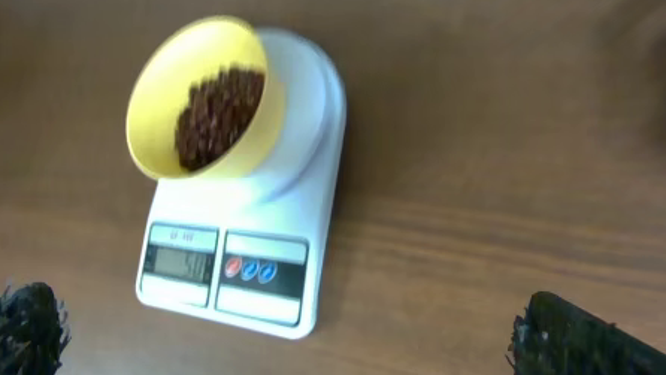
<question>How far forward, along the gripper's axis, is the scale near <236, 230> from the tips of the jaws, in inches?</question>
<answer>8.5</answer>
<question>Please estimate the fingertips' distance from the yellow scoop near <214, 45>. Report lengths in inches.</question>
<answer>11.6</answer>
<question>Should the jaws be shifted right to match up with the scale near <236, 230>?</question>
<answer>Nope</answer>
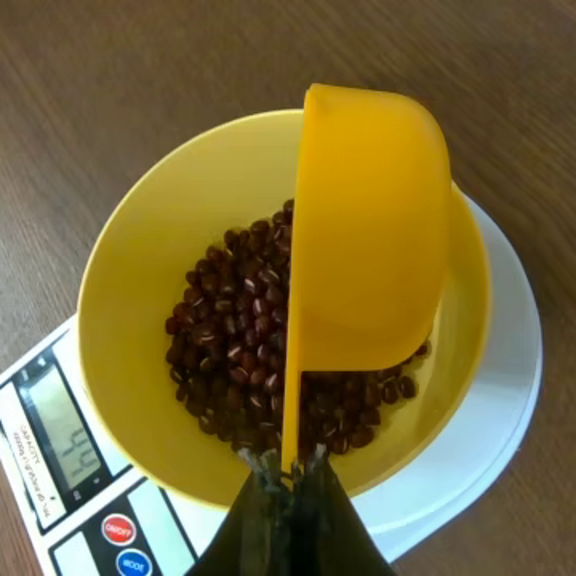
<question>How far forward, along the gripper's axis, is the scale near <109, 525> from the tips of the jaws, in inches?</question>
<answer>2.8</answer>
<question>Please estimate the fingertips' distance from the bowl near <216, 184>. Report lengths in inches.</question>
<answer>4.6</answer>
<question>Should the jaws be shifted right to match up with the scoop near <373, 162>?</question>
<answer>Yep</answer>
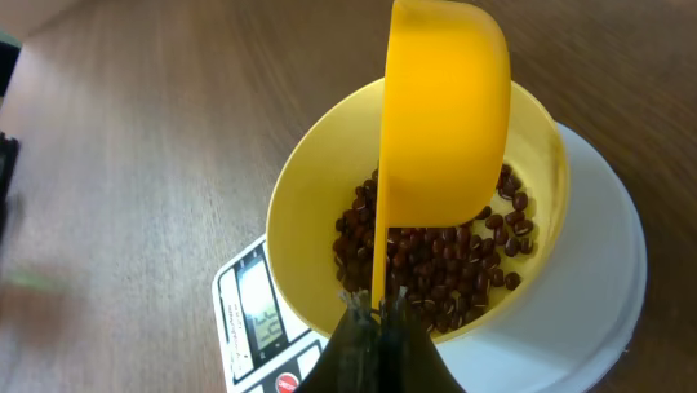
<question>How far forward, along the gripper's axis, is the scale near <549, 348> from the tips of the jaws, in inches?</question>
<answer>1.6</answer>
<question>Please estimate the fingertips' distance from the yellow scoop near <445, 114>. Report lengths in inches.</question>
<answer>2.0</answer>
<question>Should the jaws be shifted right to match up with the scale near <549, 348>?</question>
<answer>Yep</answer>
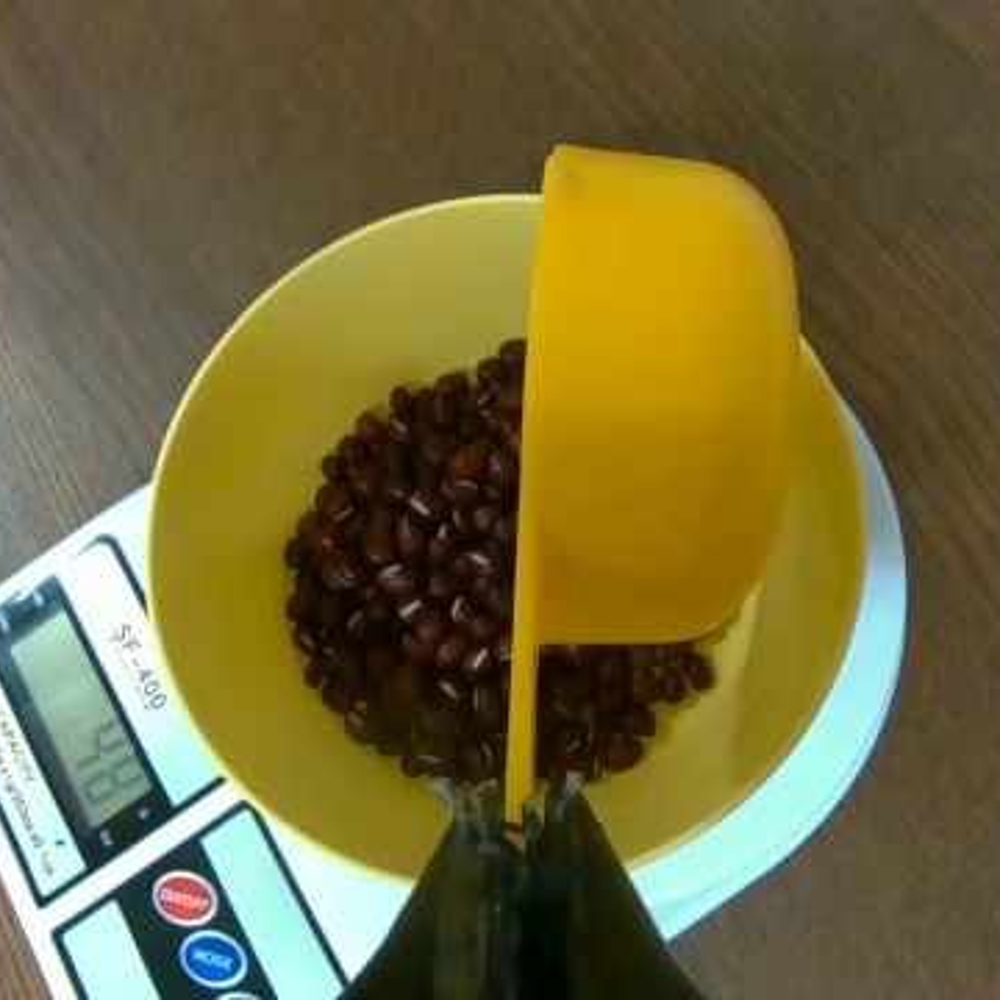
<question>How far forward, along the gripper's axis, is the bowl near <387, 315> from the tips of the jaws, in inches?</question>
<answer>4.2</answer>
<question>Please estimate the fingertips' distance from the yellow scoop near <665, 290>. Report lengths in inches.</question>
<answer>2.6</answer>
<question>Should the jaws be shifted right to match up with the scale near <176, 901>?</question>
<answer>Nope</answer>
